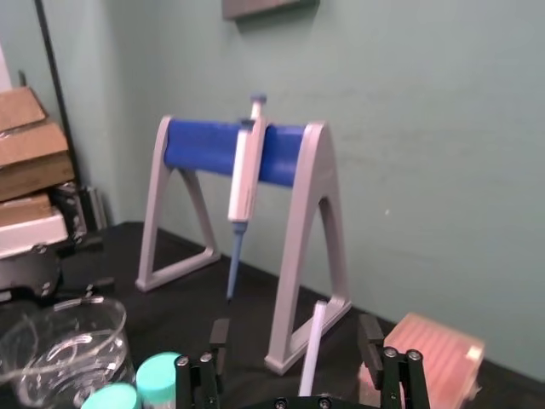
Of pixel [53, 138] and pixel [380, 179], which one is farther from the camera? Answer: pixel [53, 138]
Of pixel [363, 140] and pixel [252, 390], which one is farther from the camera? Answer: pixel [363, 140]
Of pixel [221, 223] and pixel [206, 147], which one is farther from the camera? Answer: pixel [221, 223]
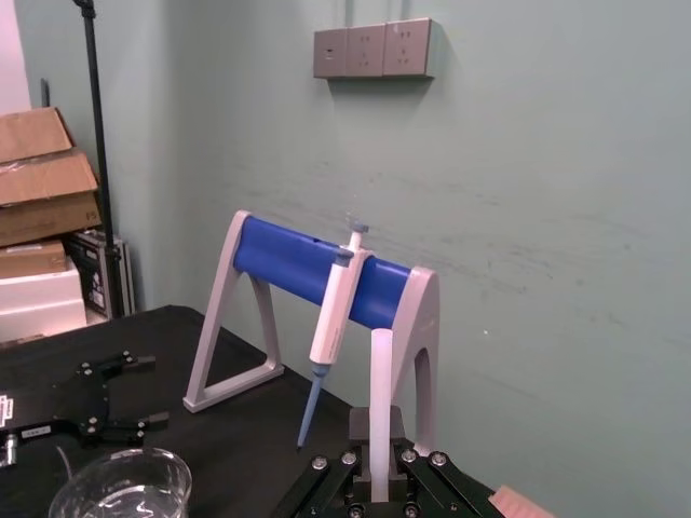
Of pixel [482, 228] and pixel [635, 316], which one is farther from the camera? Answer: pixel [482, 228]
Of pixel [424, 324] and pixel [273, 181], which one is farther from the camera? Answer: pixel [273, 181]
Of pixel [190, 63] and pixel [166, 445], which one is farther from the camera? Answer: pixel [190, 63]
